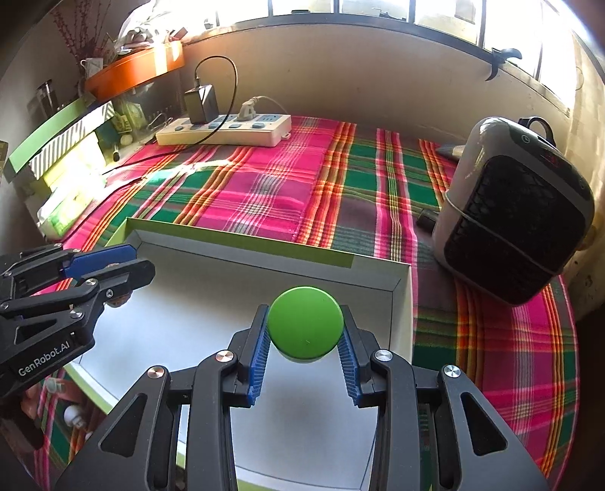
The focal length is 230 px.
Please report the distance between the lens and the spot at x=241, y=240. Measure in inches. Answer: 6.1
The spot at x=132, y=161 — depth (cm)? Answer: 33.1
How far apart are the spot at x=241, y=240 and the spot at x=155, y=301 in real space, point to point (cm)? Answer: 9.0
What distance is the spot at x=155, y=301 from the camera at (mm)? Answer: 158
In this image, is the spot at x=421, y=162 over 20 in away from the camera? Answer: no
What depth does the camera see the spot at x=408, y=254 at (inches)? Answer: 7.2
